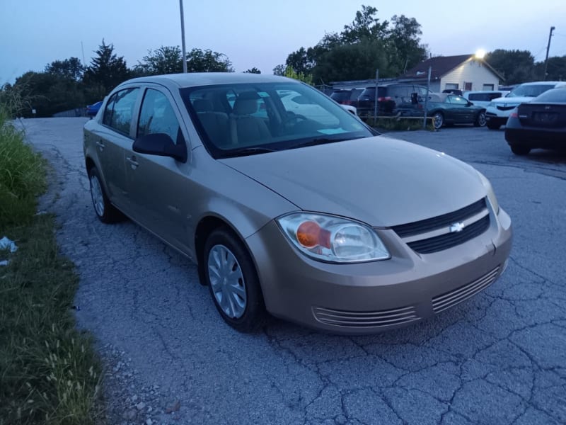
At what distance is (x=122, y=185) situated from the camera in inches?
179

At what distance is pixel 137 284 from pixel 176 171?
43.7 inches

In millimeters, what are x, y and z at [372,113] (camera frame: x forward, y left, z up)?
(19172, -3719, 4102)

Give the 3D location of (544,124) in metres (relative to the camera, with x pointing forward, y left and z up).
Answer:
(8.69, -4.92, 1.66)

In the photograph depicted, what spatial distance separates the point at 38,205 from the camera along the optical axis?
6.61 meters

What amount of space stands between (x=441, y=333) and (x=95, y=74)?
74.0 m

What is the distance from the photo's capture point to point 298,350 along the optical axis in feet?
9.43

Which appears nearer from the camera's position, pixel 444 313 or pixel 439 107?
pixel 444 313

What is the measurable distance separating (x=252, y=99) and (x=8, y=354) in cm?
247

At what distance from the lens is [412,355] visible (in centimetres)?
278

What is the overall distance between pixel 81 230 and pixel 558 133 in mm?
8178

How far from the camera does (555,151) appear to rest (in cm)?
1018

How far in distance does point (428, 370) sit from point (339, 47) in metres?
54.3

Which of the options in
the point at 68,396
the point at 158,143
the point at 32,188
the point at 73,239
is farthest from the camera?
the point at 32,188

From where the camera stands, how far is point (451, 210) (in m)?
2.67

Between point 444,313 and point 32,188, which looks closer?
point 444,313

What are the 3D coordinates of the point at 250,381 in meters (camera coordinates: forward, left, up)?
(2.61, 0.19, -0.95)

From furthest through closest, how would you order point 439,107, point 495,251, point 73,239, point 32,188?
point 439,107 → point 32,188 → point 73,239 → point 495,251

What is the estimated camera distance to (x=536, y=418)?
2234 millimetres

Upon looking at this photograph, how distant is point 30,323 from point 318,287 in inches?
77.6

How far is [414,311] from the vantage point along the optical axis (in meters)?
2.49

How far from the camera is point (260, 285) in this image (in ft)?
8.90

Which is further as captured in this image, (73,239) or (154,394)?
(73,239)
